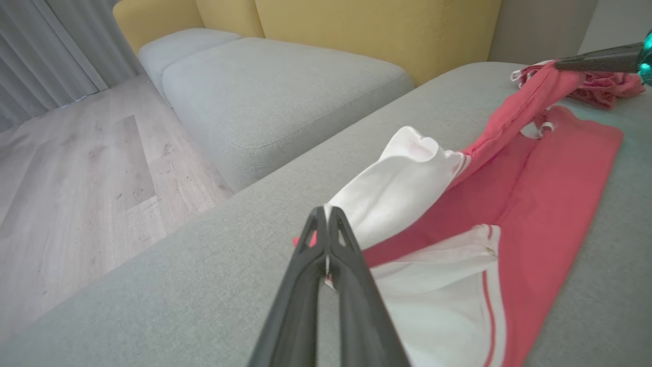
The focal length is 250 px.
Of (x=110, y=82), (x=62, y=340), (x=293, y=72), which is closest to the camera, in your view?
(x=62, y=340)

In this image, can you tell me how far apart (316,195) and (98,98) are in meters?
3.19

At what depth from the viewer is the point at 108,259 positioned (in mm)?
830

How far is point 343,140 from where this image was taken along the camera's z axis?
16.83 inches

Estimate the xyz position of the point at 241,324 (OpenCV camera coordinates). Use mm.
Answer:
(-76, 117, 222)

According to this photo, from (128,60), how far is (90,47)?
33.4 cm

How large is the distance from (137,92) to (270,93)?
2323 millimetres

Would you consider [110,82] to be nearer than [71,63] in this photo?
No

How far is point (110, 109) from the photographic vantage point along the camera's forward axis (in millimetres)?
2013

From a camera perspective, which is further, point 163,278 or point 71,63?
point 71,63

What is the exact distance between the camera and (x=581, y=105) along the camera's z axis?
36.9 cm

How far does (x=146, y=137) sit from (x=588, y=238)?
6.140ft

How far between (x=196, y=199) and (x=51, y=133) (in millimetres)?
2002

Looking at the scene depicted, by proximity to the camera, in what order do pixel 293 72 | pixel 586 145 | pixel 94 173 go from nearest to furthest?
pixel 586 145 < pixel 293 72 < pixel 94 173

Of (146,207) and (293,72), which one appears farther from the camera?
(146,207)

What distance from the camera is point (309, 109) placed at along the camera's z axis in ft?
1.92

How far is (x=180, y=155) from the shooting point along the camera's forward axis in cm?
125.2

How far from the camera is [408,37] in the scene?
0.70m

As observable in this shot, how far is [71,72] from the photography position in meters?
2.38

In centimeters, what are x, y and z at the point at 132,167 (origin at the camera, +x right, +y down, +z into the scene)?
(-99.0, -13.5, 124.6)

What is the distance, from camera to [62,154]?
5.068ft

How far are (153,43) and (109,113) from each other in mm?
677

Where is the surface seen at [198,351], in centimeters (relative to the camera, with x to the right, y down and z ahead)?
(-11.1, 13.7, 21.2)
